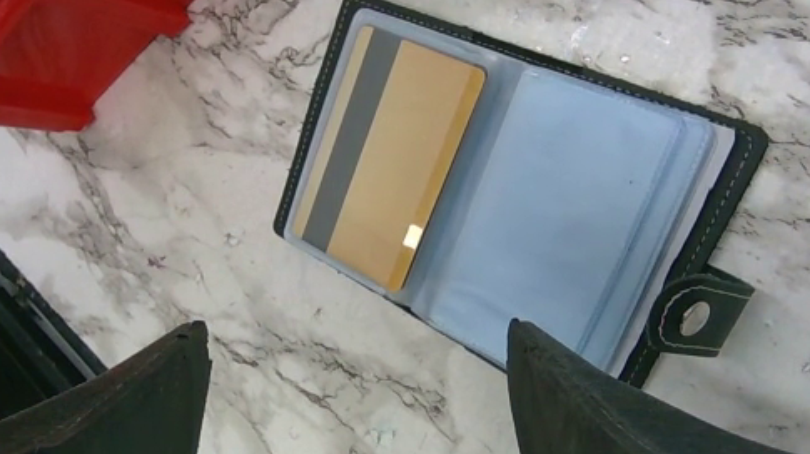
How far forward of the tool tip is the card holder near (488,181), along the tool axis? 80 mm
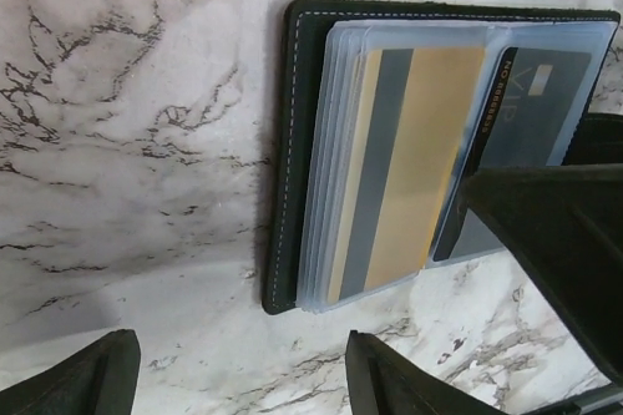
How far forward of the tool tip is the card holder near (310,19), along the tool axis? 58 mm
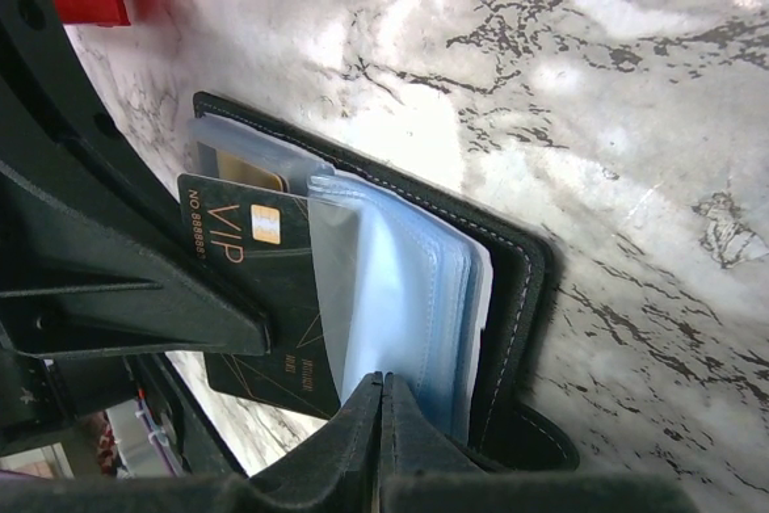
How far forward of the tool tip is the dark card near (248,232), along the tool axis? 35 mm
